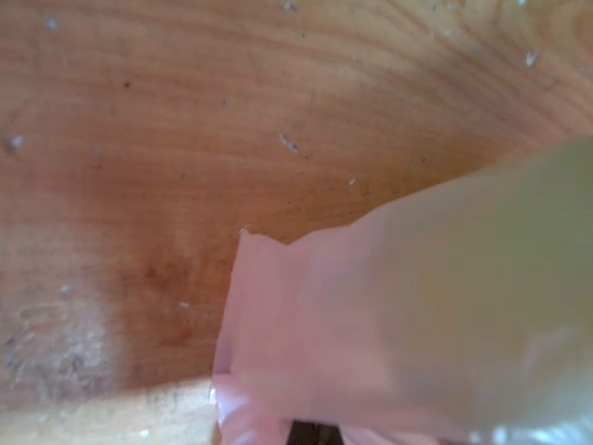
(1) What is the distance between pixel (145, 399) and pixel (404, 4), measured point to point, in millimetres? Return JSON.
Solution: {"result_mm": 129}
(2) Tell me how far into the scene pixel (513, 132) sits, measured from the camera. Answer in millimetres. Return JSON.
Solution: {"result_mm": 116}
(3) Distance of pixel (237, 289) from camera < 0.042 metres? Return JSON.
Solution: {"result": false}
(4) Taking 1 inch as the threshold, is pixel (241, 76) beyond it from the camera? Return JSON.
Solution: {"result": true}
